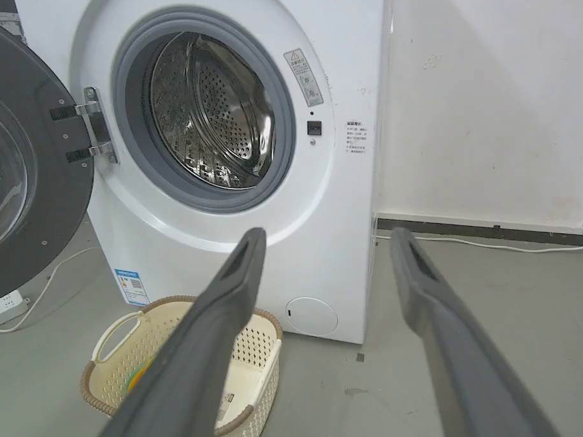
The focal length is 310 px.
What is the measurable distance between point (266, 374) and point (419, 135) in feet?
2.632

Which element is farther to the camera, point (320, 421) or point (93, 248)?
point (93, 248)

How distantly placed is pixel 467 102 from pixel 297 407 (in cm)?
88.9

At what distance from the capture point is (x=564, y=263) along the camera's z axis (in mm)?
865

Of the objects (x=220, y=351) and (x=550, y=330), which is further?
(x=550, y=330)

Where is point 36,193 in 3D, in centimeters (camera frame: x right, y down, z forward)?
(-42.5, -4.1, 54.9)

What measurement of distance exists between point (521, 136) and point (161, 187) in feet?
3.149

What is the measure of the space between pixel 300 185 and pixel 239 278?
458mm

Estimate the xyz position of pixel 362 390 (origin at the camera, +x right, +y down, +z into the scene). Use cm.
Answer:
(14.1, 34.0, 60.5)

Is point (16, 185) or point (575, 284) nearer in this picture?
point (16, 185)

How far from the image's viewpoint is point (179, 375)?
0.066 m

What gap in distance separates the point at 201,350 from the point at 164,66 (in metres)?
0.674

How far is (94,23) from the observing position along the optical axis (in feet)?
1.704

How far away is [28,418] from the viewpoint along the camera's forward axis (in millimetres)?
616

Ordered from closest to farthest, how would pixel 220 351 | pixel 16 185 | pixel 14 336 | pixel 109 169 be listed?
pixel 220 351 < pixel 16 185 < pixel 109 169 < pixel 14 336

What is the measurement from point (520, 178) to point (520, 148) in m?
0.096

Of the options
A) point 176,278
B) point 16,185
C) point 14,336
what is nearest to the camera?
point 16,185

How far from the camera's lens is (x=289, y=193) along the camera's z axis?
557 millimetres

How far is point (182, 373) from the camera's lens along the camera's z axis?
0.066 meters

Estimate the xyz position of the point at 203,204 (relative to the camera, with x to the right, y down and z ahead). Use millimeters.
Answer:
(-171, -29, 630)

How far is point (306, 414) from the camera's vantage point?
0.577 m

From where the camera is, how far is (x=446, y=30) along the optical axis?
2.586 ft

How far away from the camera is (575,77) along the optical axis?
736 mm
